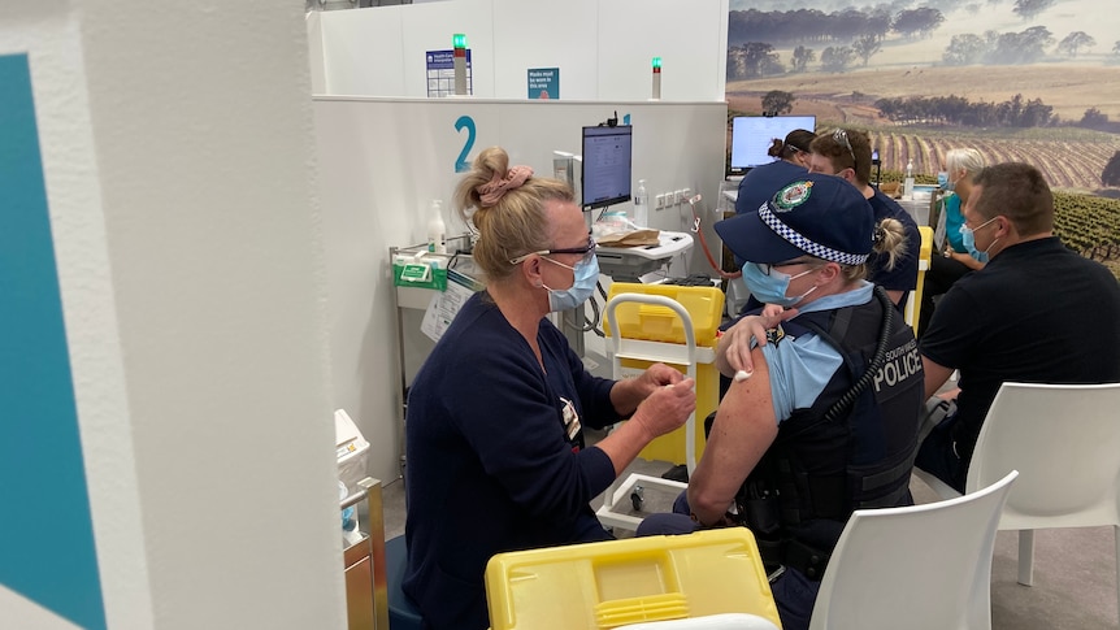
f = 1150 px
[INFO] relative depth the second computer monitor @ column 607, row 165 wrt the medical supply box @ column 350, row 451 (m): 2.20
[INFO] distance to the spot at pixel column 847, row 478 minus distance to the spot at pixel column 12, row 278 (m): 0.77
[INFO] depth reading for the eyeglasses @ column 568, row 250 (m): 2.22
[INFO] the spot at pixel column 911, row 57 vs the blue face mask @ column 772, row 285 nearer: blue face mask @ column 772, row 285
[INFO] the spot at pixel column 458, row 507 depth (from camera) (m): 2.09
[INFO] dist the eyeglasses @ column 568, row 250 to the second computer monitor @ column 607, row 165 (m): 2.01
